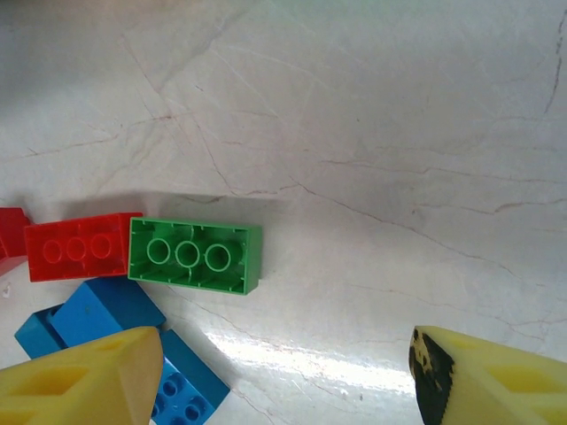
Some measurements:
The red lego near (81, 246) left of gripper?

Yes.

Which lateral side of the fingertips, as seen in the photo, is the green lego near (195, 255) on?

left

Moving 140 mm along the pointing direction, do the gripper's fingertips overshoot the green lego near (195, 255)?

Yes.

Will the fingertips stop short of the red lego near (81, 246) if the gripper is pushed forward 200 mm?

No.

